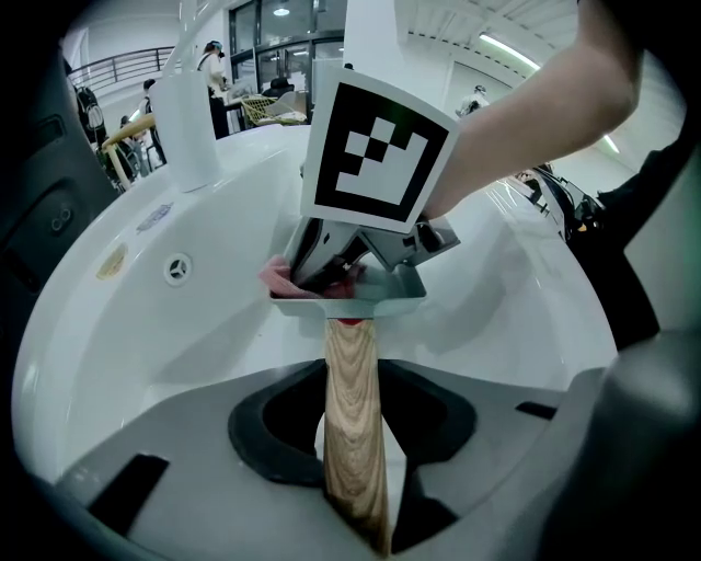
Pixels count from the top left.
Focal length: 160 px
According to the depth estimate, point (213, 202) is 0.126 metres from the camera.
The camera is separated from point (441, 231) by 0.152 metres.
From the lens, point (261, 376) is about 0.062 metres away.
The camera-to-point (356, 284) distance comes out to 0.217 metres.
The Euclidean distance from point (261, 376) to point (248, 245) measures 0.175 metres.
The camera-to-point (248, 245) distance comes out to 0.185 metres.
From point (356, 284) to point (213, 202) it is 0.189 metres.
